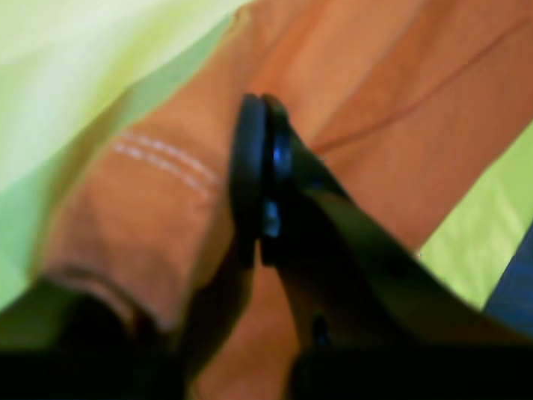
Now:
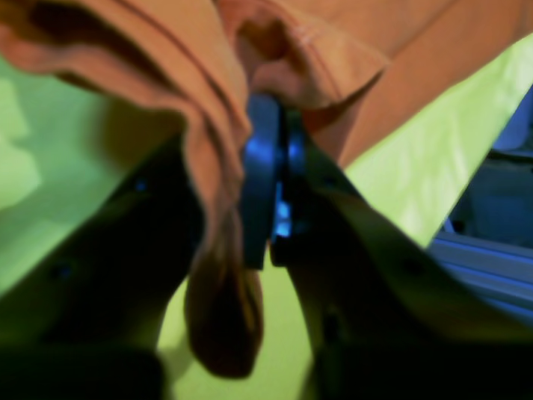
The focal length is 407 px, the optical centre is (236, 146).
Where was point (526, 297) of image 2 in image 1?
out of view
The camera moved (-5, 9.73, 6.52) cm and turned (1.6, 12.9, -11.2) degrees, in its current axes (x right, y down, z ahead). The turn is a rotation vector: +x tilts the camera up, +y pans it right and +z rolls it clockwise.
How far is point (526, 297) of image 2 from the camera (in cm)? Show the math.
Same point in image 1: out of view, so can't triangulate
Depth by eye ≈ 33.7 cm
